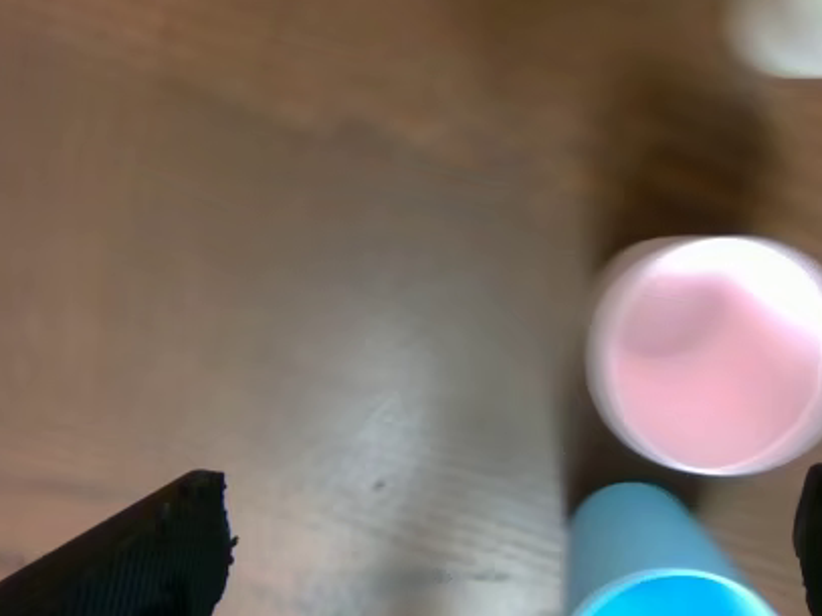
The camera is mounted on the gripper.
Would at least one of these be false in the camera view: 'the blue cup @ [653, 554] is right of the gripper', 'the gripper is left of the blue cup @ [653, 554]'?
=> No.
If a scanner read this picture from top to bottom, which of the pink cup @ [726, 332] or the blue cup @ [653, 554] would get scanned last?
=> The blue cup.
If the image were cropped to keep only x >= width / 2, would the blue cup @ [653, 554] be cut out?
=> No.
